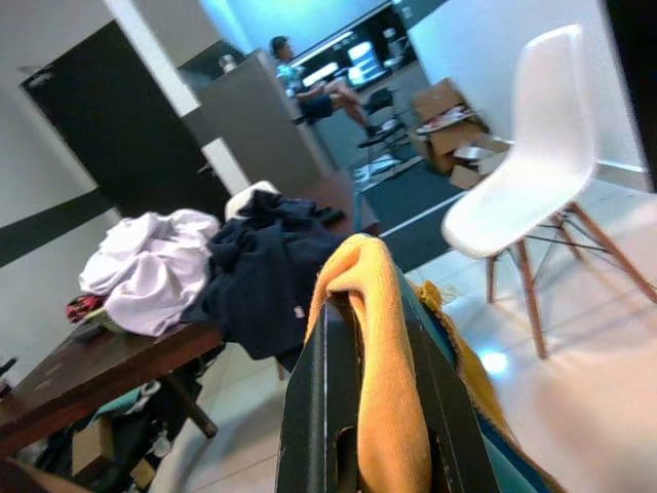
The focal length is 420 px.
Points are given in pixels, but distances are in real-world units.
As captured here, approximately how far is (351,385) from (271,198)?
89.3cm

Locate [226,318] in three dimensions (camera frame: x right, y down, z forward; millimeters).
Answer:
(-187, 144, 764)

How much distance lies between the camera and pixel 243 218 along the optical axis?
36.81 inches

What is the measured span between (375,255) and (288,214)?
33.10 inches

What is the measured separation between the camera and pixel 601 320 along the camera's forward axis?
126.9cm

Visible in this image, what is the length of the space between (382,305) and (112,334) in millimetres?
1117

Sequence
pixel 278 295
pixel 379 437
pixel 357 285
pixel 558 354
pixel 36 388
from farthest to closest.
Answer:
pixel 558 354, pixel 36 388, pixel 278 295, pixel 357 285, pixel 379 437

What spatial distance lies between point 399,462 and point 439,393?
0.045ft

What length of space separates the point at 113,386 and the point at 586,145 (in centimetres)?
125.8

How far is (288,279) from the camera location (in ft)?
2.52

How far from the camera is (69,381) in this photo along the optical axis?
895mm

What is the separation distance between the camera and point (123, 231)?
0.99m

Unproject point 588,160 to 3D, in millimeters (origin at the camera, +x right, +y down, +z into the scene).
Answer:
(675, -207, 1073)

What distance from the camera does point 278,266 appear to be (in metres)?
0.78

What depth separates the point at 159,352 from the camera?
0.83 meters

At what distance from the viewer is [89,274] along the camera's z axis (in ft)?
3.12

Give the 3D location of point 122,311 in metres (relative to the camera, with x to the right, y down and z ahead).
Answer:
(-0.436, 0.151, 0.880)

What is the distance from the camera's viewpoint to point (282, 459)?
62 mm

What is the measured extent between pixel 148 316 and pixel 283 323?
0.32 meters

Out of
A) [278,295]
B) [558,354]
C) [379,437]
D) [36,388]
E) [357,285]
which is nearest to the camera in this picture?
[379,437]

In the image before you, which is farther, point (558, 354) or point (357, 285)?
point (558, 354)
